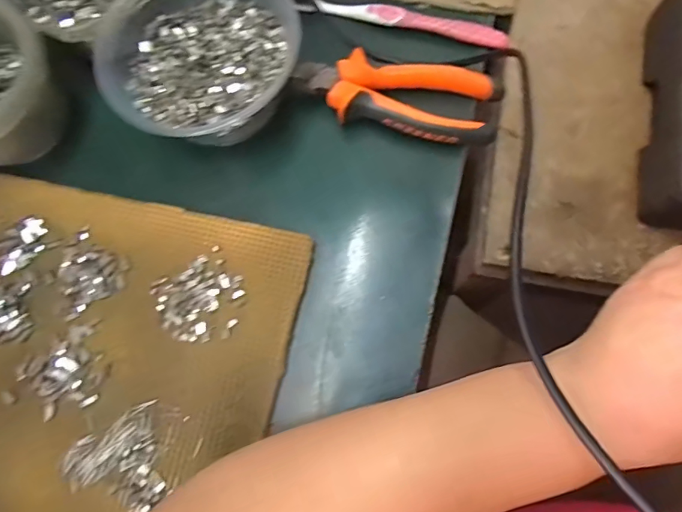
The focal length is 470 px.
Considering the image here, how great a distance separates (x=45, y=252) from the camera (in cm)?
33.6

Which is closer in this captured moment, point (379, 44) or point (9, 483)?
point (9, 483)

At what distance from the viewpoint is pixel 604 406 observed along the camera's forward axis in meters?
0.206

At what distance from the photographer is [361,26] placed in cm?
36.4

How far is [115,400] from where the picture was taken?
310mm

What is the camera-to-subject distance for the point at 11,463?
1.000 feet

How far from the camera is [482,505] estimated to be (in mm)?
213

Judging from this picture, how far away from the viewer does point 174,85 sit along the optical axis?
13.03 inches

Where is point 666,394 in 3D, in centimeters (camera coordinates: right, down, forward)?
(14.0, 5.9, 20.3)

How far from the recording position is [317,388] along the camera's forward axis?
0.311 metres

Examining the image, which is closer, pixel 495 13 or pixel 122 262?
pixel 122 262

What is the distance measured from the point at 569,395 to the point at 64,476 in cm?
30.0

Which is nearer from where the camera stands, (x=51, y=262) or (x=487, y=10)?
(x=51, y=262)

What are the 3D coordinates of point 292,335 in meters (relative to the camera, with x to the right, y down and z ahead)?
(-0.032, 0.053, 0.314)

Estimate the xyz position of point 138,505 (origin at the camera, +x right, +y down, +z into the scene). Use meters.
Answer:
(-0.123, 0.152, 0.289)

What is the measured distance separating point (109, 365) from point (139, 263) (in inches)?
2.78

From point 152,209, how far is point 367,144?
0.539 feet

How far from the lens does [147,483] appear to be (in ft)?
0.962

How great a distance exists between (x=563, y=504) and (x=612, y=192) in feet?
0.813

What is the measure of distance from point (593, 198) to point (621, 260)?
0.164ft

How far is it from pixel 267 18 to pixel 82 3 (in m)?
0.157
